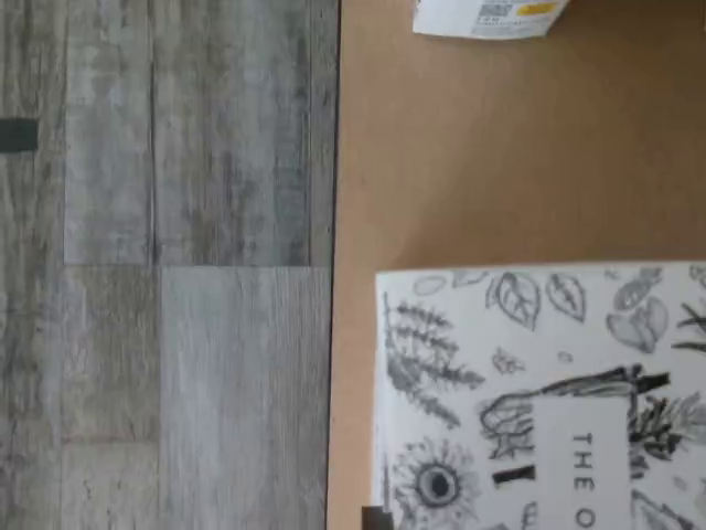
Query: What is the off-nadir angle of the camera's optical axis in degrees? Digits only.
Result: 2
